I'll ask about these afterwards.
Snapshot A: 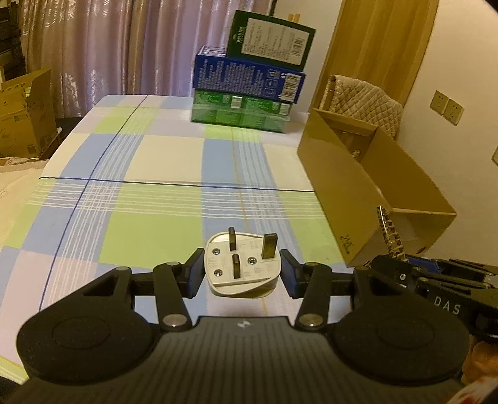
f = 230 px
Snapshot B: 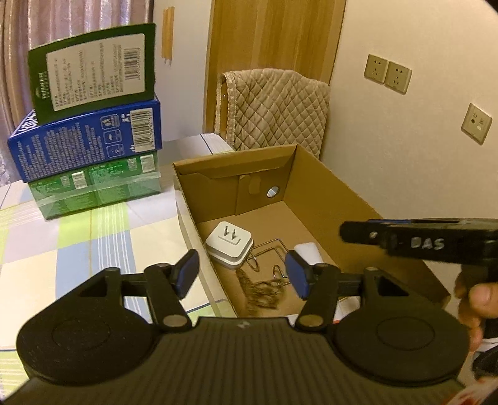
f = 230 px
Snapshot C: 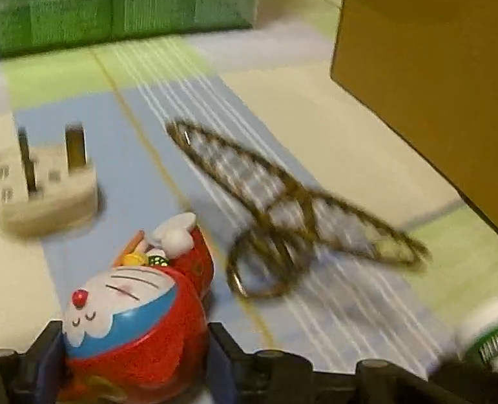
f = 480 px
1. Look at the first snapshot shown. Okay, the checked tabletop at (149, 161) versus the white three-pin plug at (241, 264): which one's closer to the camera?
the white three-pin plug
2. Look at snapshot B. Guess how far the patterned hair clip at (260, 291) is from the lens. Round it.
31 centimeters
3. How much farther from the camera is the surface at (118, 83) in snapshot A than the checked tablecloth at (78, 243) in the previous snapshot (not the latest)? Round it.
96 centimeters
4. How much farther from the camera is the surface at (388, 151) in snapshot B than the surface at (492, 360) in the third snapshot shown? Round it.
52 centimeters
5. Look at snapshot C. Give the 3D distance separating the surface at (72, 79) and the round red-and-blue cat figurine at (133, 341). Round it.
24 centimeters
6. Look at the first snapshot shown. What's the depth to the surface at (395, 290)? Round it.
7 centimeters
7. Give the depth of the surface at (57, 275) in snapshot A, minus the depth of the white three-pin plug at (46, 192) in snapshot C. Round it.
3 centimeters
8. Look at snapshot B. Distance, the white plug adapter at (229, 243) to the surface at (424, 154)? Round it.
66 centimeters
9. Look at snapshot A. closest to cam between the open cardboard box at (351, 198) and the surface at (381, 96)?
the open cardboard box at (351, 198)
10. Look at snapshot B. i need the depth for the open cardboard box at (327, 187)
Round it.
34 centimeters
